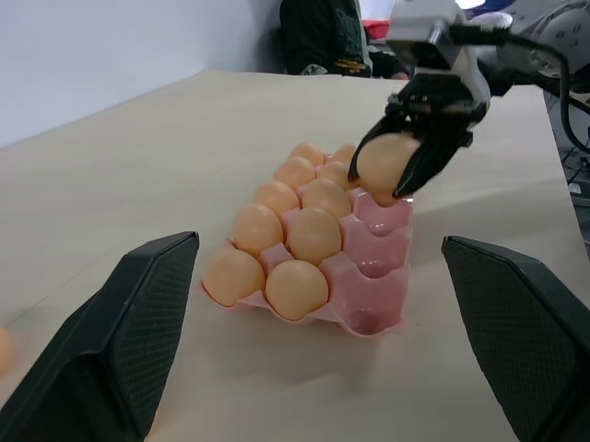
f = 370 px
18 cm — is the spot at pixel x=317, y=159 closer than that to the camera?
no

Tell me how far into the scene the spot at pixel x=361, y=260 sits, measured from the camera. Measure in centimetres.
25.4 cm

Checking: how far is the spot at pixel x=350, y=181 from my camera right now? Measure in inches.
12.0 in

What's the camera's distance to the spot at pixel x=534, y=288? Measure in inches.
2.7 in

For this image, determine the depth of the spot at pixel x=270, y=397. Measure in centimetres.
19.2 cm

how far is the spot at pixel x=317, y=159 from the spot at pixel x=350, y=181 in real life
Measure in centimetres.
6.8 cm

